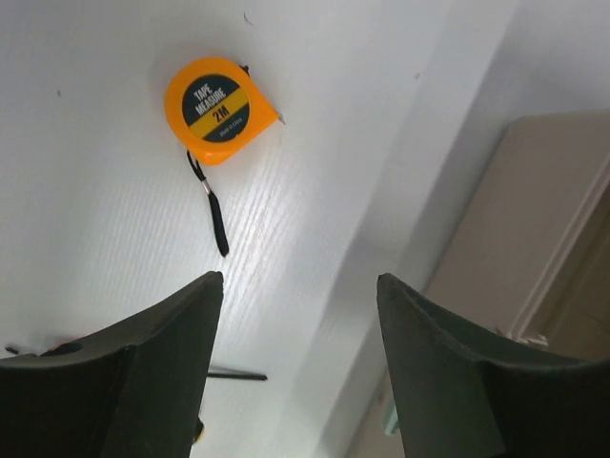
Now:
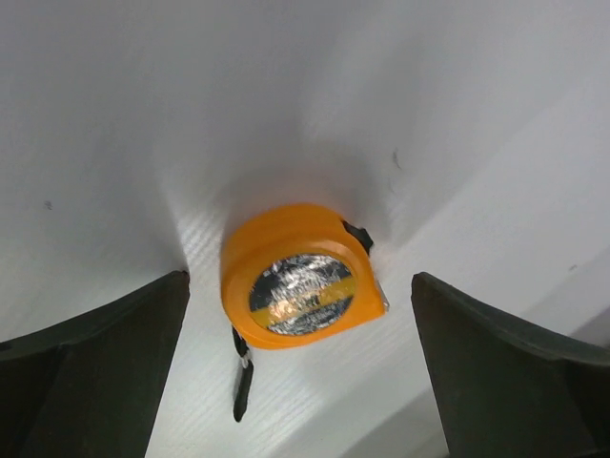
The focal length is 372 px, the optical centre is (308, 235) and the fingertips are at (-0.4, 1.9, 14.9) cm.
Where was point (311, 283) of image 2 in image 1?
[217, 98]
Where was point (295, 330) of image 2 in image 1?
[222, 138]
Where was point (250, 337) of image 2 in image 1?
[197, 153]
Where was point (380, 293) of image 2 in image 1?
[271, 105]
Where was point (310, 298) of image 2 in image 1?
[221, 109]
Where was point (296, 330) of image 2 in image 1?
[223, 137]
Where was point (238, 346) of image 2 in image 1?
[197, 173]
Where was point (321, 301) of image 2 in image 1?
[230, 111]
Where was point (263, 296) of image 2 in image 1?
[191, 112]
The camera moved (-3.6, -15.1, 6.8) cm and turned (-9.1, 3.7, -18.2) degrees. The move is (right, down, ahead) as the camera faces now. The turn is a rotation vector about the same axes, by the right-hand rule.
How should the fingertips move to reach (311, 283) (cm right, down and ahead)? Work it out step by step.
Same point in image 1: (217, 98)
Lens distortion: small
Without the rotation = (217, 98) rotated by (9.1, -3.7, 18.2) degrees = (245, -4)
Disparity in y = -4 − 283 = -287 px
Pixels from centre = -4 − 235 = -239 px
Depth = (focal length × move down − pixels from centre × move ahead) ÷ disparity = (372 × (-15.1) − (-239) × 6.8) ÷ (-287) = (-5617.2 − (-1625.2)) ÷ (-287) = -3992 ÷ (-287) = 13.9 cm
Right of the camera = (x − centre x) × depth ÷ focal length = (311 − 308) × 13.9 ÷ 372 = 0.1 cm
Down from the camera = (y − centre y) × depth ÷ focal length = (283 − 235) × 13.9 ÷ 372 = 1.8 cm
Offset = (right, down, depth) − fingertips = (0.1, 1.8, 13.9) − (-0.4, 1.9, 14.9) = (0.5, -0.1, -1.0) cm
If I closed now, would that point be between the fingertips? yes
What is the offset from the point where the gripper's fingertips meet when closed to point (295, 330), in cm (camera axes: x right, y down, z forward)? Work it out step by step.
Same point in image 1: (222, 138)
Lens distortion: small
Without the rotation = (222, 138) rotated by (9.1, -3.7, 18.2) degrees = (238, 42)
Disparity in y = 42 − 330 = -288 px
Pixels from centre = 42 − 235 = -193 px
Depth = (focal length × move down − pixels from centre × move ahead) ÷ disparity = (372 × (-15.1) − (-193) × 6.8) ÷ (-288) = (-5617.2 − (-1312.4)) ÷ (-288) = -4304.8 ÷ (-288) = 14.9 cm
Right of the camera = (x − centre x) × depth ÷ focal length = (295 − 308) × 14.9 ÷ 372 = -0.5 cm
Down from the camera = (y − centre y) × depth ÷ focal length = (330 − 235) × 14.9 ÷ 372 = 3.8 cm
Offset = (right, down, depth) − fingertips = (-0.5, 3.8, 14.9) − (-0.4, 1.9, 14.9) = (-0.1, 1.9, 0.0) cm
If I closed now, would that point be between the fingertips? maybe
